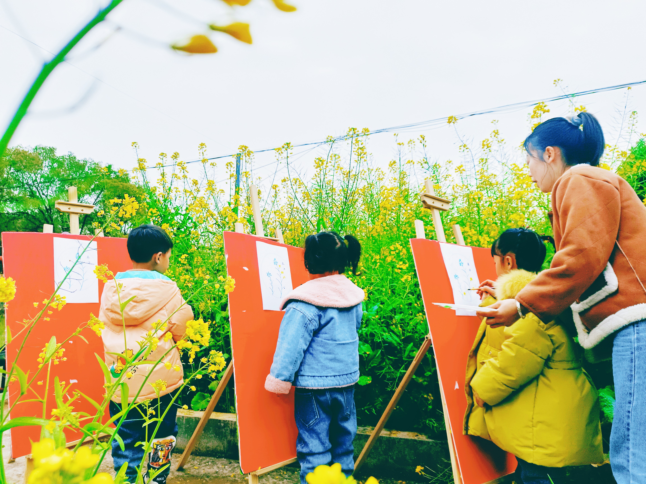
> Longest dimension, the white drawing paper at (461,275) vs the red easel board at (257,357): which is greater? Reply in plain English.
The red easel board is the larger one.
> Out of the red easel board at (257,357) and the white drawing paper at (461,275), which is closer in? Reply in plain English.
The nearer one is the red easel board.
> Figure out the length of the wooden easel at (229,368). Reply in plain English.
Best guess, 1.52 m.
